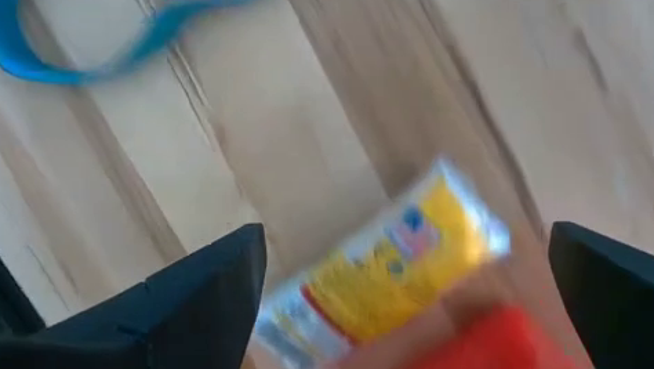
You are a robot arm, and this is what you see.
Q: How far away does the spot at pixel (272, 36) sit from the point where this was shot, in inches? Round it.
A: 6 in
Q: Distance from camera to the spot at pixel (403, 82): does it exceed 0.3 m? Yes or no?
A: no
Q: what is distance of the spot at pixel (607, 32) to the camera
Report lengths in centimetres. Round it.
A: 11 cm
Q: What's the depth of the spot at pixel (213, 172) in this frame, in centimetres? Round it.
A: 17 cm
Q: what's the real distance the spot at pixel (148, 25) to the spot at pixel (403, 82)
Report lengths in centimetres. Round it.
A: 9 cm
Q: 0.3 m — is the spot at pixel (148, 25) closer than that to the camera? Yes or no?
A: yes
